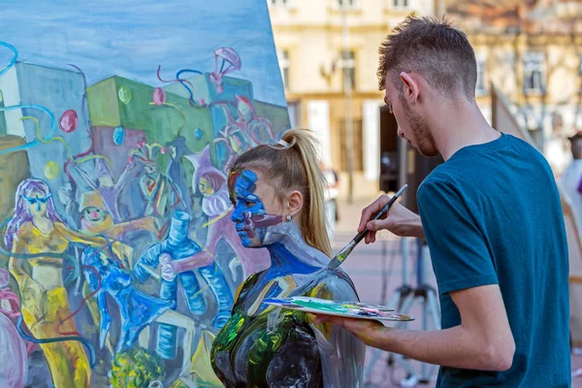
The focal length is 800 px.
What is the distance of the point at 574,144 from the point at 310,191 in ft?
16.5

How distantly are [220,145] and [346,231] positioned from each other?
41.7ft

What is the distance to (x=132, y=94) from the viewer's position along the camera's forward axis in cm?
238

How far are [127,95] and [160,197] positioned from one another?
12.5 inches

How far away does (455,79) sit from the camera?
1523 mm

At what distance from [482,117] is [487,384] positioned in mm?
505

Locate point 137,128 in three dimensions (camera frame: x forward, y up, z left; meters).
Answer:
(2.39, 0.20, 0.46)

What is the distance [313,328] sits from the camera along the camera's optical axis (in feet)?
6.24

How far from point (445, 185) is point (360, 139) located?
1010 inches

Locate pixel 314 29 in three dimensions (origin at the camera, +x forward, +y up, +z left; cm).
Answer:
(2617, 536, -78)

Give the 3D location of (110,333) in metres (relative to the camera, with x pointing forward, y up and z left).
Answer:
(2.30, -0.40, 0.52)

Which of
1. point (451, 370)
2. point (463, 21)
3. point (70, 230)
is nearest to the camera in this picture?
point (451, 370)

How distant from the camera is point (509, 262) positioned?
4.75 ft

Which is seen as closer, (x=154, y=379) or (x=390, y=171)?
(x=154, y=379)

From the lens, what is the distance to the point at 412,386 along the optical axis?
539 centimetres

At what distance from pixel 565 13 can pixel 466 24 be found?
12.2 feet

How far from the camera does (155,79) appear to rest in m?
2.44

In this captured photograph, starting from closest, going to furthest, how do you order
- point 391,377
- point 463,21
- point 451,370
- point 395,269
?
point 451,370, point 391,377, point 395,269, point 463,21

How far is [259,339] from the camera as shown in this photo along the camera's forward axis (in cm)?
193

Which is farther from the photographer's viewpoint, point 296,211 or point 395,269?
point 395,269

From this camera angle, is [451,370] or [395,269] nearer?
[451,370]

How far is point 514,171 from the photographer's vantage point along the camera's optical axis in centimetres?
149

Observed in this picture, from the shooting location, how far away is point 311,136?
2148mm
